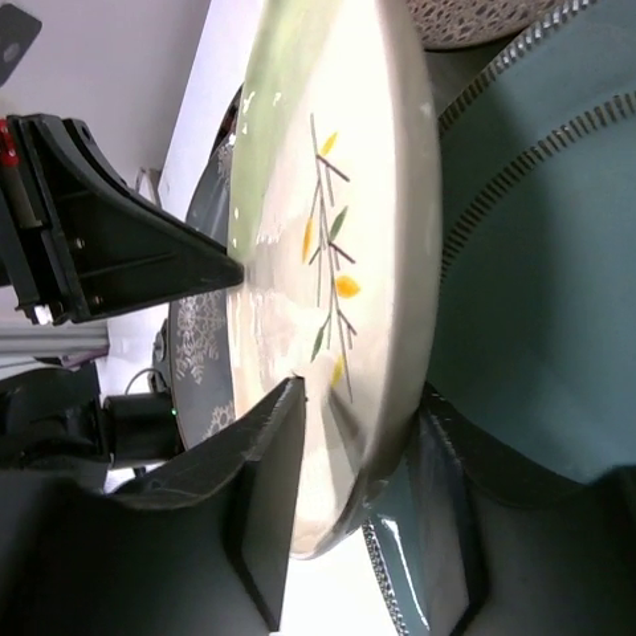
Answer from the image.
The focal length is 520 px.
The way the pale plate seen at column 335, row 219 must go, vertically in the frame, to land at the teal plate seen at column 610, row 337 is down.
The gripper lines up with the teal plate seen at column 610, row 337 by moving to the right.
For the pale plate seen at column 335, row 219 to get to the teal plate seen at column 610, row 337, it must be dragged across the image to the right.
Which way the leaf motif seen at column 347, row 288 moves to reach the teal plate seen at column 610, row 337, left or right in the image: right.
